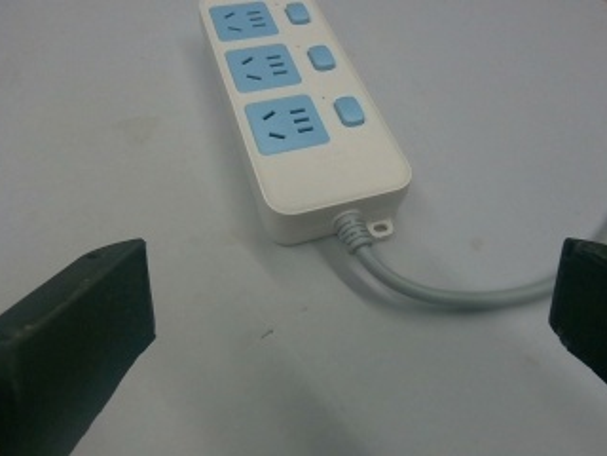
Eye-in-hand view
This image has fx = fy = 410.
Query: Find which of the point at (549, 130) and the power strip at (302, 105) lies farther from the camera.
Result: The point at (549, 130).
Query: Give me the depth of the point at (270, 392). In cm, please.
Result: 16.3 cm.
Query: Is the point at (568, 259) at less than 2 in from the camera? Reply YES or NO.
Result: NO.
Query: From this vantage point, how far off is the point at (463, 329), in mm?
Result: 180 mm.
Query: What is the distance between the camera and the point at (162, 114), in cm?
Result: 23.3 cm.
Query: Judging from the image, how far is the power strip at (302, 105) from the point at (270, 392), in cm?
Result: 13.2 cm.
